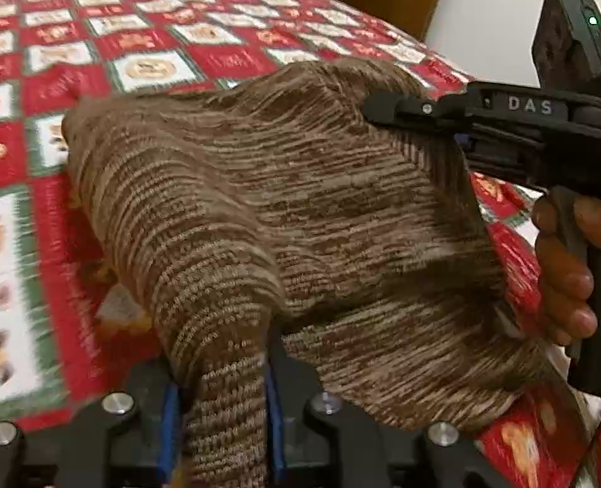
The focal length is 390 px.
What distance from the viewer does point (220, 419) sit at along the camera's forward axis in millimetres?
89

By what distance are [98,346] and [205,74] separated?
0.303 meters

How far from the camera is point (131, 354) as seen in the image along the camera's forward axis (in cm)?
16.2

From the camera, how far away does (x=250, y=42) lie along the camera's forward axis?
1.519 ft

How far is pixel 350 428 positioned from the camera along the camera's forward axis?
7.3 cm

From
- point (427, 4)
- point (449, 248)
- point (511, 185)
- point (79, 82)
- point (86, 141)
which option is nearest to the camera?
point (86, 141)

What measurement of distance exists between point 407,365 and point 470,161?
12.9cm

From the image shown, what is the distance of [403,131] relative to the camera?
0.728ft

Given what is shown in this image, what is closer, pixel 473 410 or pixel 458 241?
pixel 473 410

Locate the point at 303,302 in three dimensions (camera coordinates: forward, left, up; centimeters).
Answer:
(14.3, -0.2, -2.2)

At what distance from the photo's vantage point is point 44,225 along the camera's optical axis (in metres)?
0.194

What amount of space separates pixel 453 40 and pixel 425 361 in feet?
8.350

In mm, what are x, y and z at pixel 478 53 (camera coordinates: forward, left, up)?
(2003, -1166, 1134)

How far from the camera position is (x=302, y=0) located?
776mm

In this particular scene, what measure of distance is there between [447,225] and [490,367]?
0.258 ft

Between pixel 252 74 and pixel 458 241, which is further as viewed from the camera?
pixel 252 74

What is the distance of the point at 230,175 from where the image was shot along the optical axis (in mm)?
167

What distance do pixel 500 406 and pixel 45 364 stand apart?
22.6 cm

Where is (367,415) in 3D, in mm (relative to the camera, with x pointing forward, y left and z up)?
(78, -16, -37)

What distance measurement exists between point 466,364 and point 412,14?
2631 mm

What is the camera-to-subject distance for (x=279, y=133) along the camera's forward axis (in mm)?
203

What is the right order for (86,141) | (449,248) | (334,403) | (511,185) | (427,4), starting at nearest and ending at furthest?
1. (334,403)
2. (86,141)
3. (449,248)
4. (511,185)
5. (427,4)

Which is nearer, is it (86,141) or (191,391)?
(191,391)
